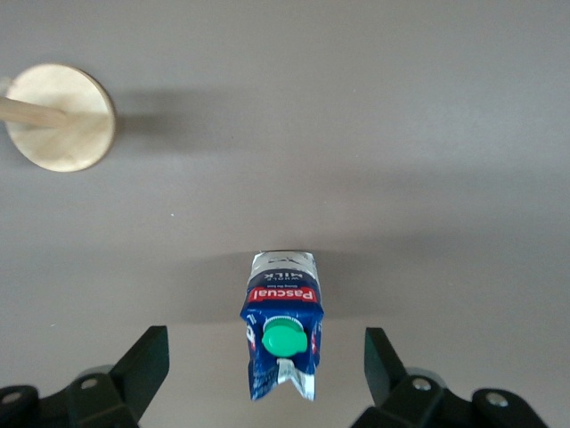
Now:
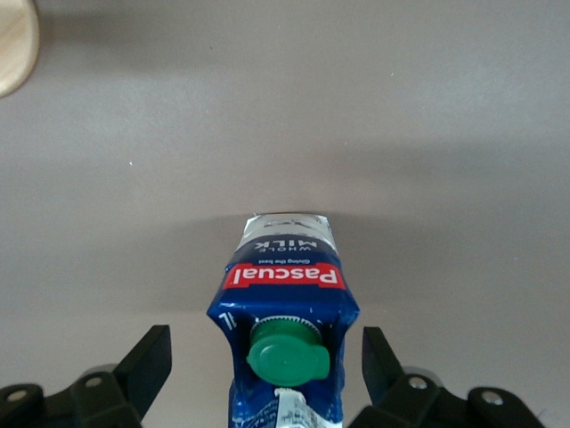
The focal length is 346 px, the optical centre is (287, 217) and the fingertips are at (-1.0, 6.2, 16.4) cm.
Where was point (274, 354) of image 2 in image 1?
[276, 338]
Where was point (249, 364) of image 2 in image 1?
[263, 343]
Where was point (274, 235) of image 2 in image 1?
[276, 269]
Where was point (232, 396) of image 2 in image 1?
[252, 364]
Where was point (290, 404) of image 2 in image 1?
[285, 366]
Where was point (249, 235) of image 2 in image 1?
[258, 268]
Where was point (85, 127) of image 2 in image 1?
[141, 189]
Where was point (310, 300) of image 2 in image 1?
[297, 308]
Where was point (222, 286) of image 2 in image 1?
[246, 300]
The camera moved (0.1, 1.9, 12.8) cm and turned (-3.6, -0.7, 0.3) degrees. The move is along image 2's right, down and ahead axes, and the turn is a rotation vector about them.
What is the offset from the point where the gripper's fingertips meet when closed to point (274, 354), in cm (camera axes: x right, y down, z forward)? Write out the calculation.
Same point in image 1: (276, 338)
Lens distortion: small
Without the rotation = (276, 338) rotated by (3.6, 0.7, -0.3) degrees = (281, 314)
Disparity in y = 314 − 354 = -40 px
Pixels from centre = 314 − 217 = 97 px
Depth = (focal length × move down − pixels from centre × move ahead) / disparity = (346 × 1.9 − 97 × 12.8) / (-40) = (657.4 − 1241.6) / (-40) = -584.2 / (-40) = 14.6 cm
Right of the camera = (x − centre x) × depth / focal length = (274 − 287) × 14.6 / 346 = -0.5 cm
Down from the camera = (y − centre y) × depth / focal length = (354 − 217) × 14.6 / 346 = 5.8 cm
From the fingertips = (right, down, depth) − fingertips = (-0.5, 5.8, 14.6) − (-1.0, 6.2, 16.4) = (0.5, -0.4, -1.8) cm
Between the fingers? yes
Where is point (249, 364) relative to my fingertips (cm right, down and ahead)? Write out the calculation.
Same point in image 1: (263, 343)
Lens distortion: small
Without the rotation = (263, 343) rotated by (3.6, 0.7, -0.3) degrees = (268, 319)
Disparity in y = 319 − 364 = -45 px
Pixels from centre = 319 − 217 = 102 px
Depth = (focal length × move down − pixels from centre × move ahead) / disparity = (346 × 1.9 − 102 × 12.8) / (-45) = (657.4 − 1305.6) / (-45) = -648.2 / (-45) = 14.4 cm
Right of the camera = (x − centre x) × depth / focal length = (249 − 287) × 14.4 / 346 = -1.6 cm
Down from the camera = (y − centre y) × depth / focal length = (364 − 217) × 14.4 / 346 = 6.1 cm
From the fingertips = (right, down, depth) − fingertips = (-1.6, 6.1, 14.4) − (-1.0, 6.2, 16.4) = (-0.6, -0.1, -2.0) cm
Between the fingers? yes
